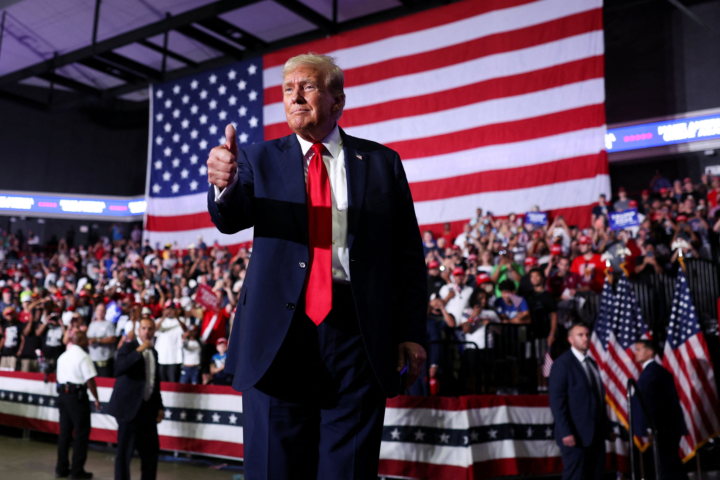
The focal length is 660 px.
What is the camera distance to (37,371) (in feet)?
34.6

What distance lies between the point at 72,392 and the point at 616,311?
6.47 meters

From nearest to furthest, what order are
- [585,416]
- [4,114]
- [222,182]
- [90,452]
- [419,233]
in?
[222,182]
[419,233]
[585,416]
[90,452]
[4,114]

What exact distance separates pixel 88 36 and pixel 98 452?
14102 mm

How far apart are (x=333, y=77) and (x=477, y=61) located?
41.6 ft

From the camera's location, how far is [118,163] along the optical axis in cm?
2711

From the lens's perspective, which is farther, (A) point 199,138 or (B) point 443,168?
(A) point 199,138

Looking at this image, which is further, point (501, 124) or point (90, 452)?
point (501, 124)

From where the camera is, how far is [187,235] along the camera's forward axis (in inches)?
722

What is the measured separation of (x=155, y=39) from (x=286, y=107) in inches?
758

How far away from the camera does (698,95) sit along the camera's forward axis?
53.0 ft

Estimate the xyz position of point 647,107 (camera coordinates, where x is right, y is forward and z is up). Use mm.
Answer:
(7398, 16906, 3418)

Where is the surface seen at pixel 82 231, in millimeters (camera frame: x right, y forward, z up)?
(-11094, 26281, 342)

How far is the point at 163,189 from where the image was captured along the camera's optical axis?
19.1m

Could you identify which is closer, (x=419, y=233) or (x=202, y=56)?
(x=419, y=233)

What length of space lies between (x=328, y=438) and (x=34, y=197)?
26.5 meters

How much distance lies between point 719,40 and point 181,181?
1451 centimetres

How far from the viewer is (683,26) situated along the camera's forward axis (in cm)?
1667

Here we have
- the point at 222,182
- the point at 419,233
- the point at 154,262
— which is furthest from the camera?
the point at 154,262

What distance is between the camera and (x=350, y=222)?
6.56ft

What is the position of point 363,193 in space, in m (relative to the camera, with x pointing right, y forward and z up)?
(0.01, 2.05, 0.15)

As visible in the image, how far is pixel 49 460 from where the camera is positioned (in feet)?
27.9

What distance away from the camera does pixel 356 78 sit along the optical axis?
51.3ft
